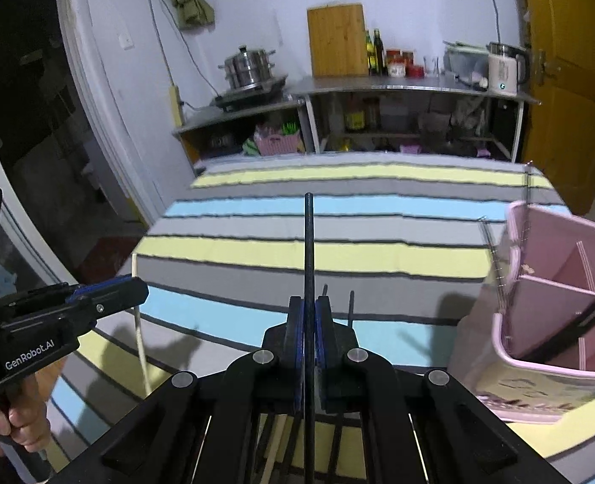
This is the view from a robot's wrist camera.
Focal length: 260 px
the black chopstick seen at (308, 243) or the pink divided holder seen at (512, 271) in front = The pink divided holder
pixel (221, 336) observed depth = 0.260 m
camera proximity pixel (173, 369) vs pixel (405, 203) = Pixel (173, 369)
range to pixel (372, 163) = 0.451 m
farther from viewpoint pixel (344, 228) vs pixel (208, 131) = Pixel (208, 131)
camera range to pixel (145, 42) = 0.858 m
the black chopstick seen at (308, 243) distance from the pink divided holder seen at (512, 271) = 0.113 m
